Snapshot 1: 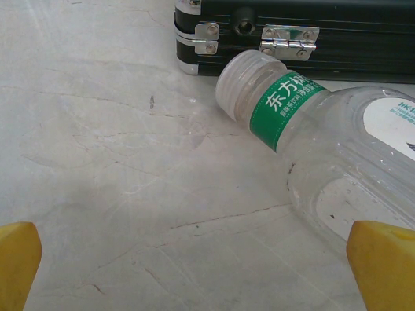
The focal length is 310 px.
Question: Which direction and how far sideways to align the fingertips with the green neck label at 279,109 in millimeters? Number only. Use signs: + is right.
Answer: 41

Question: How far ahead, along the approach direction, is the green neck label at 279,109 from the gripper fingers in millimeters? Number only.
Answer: 65

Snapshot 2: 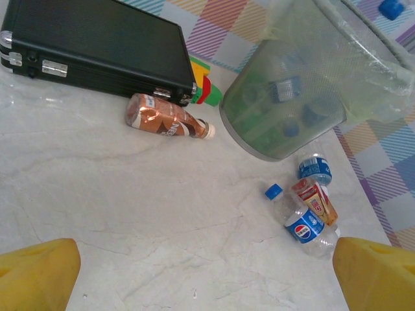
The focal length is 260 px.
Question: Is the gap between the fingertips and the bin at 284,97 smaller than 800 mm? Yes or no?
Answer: Yes

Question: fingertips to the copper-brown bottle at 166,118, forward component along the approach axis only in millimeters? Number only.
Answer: 324

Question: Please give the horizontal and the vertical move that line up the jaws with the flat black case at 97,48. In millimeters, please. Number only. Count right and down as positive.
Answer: (-166, -51)

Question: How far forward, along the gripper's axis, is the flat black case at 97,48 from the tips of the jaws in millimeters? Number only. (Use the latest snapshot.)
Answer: 361

